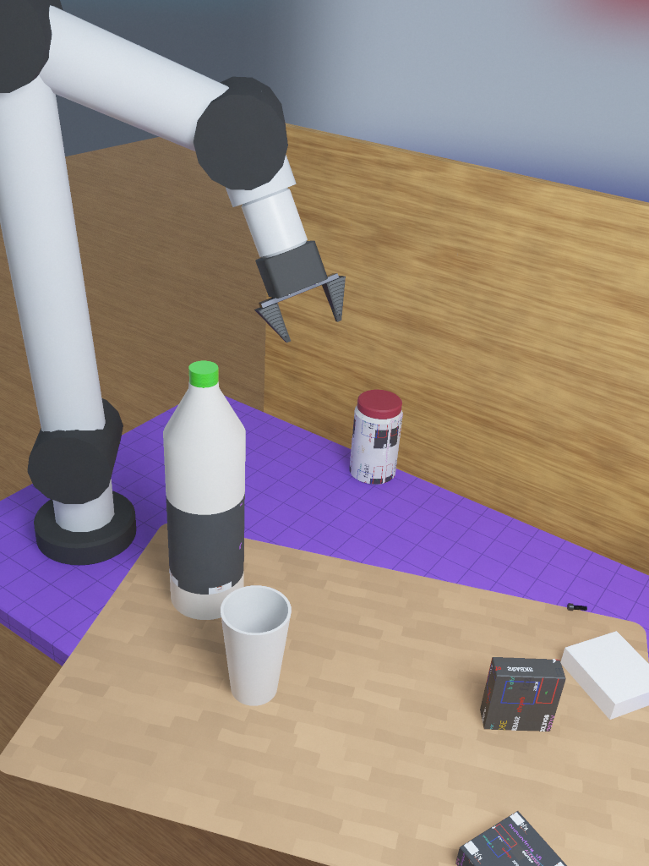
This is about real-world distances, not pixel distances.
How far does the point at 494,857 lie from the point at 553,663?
0.20 meters

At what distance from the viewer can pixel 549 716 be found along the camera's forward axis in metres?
0.87

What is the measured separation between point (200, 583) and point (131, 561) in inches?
5.94

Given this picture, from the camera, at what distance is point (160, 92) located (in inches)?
32.84

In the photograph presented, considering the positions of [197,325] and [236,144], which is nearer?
[236,144]

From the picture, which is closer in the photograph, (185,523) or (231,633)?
(231,633)

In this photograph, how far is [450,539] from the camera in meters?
1.15

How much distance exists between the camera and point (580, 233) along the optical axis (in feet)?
3.81

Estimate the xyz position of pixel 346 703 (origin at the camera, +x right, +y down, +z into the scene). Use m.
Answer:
(0.024, 0.288, 0.903)

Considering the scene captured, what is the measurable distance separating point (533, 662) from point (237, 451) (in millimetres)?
374

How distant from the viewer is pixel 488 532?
3.844ft

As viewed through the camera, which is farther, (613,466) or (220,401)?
(613,466)

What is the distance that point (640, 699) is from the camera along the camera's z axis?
91.1cm

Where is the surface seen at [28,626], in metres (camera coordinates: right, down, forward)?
(-0.340, 0.222, 0.971)

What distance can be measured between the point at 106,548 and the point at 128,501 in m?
0.09

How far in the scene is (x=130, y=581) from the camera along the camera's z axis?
3.424ft

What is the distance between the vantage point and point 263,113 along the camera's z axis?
85.6cm
